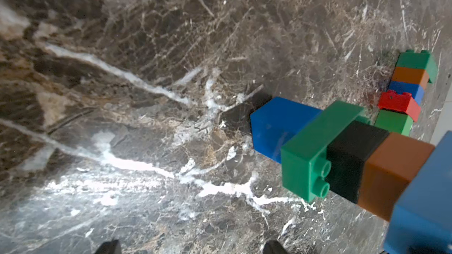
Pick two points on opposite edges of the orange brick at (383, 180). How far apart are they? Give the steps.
Physical size ≈ 4.3 cm
Edge pixels: (366, 209), (411, 138)
Size in the image = sqrt((411 - 366)^2 + (209 - 138)^2) = 84 px
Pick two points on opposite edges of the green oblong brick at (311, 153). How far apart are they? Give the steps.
Physical size ≈ 6.5 cm
Edge pixels: (294, 193), (335, 101)
Size in the image = sqrt((335 - 294)^2 + (193 - 101)^2) = 101 px
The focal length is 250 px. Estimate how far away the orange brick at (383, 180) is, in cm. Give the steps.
Depth = focal length * physical size / size in the image = 250 * 4.3 / 84 = 12.8 cm
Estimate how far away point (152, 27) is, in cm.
12.9
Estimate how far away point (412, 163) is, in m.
0.12
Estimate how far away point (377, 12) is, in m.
0.27
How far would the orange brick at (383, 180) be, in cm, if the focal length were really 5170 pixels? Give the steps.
Depth = focal length * physical size / size in the image = 5170 * 4.3 / 84 = 264.7 cm
